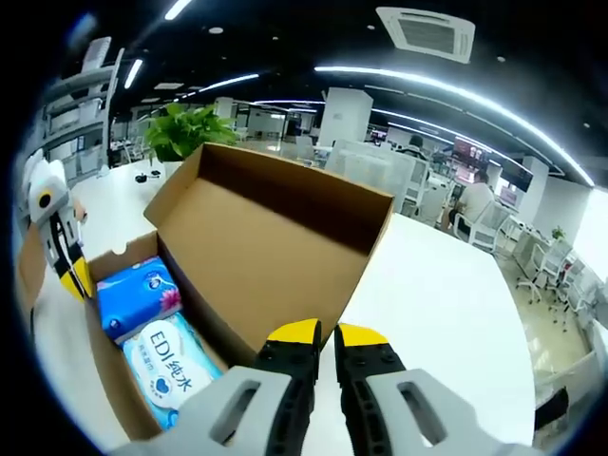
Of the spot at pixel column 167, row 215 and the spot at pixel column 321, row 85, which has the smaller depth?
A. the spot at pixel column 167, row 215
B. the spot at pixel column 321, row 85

A.

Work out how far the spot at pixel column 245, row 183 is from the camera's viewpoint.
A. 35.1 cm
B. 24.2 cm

B.

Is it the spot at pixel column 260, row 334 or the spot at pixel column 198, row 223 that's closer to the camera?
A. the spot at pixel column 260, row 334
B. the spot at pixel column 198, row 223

A.

